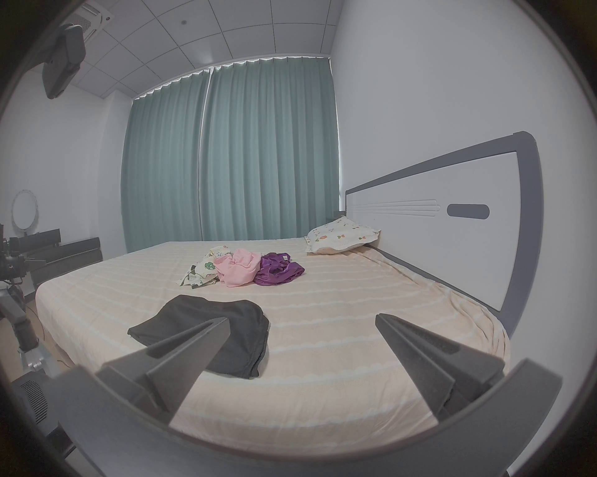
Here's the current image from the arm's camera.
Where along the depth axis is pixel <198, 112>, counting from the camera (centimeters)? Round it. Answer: ~159 cm
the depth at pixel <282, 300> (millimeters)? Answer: ~475 mm
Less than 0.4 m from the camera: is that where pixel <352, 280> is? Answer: no
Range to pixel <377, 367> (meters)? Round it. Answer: ~0.22 m
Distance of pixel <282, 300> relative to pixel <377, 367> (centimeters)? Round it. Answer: ~32 cm
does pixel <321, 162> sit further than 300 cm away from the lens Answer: no
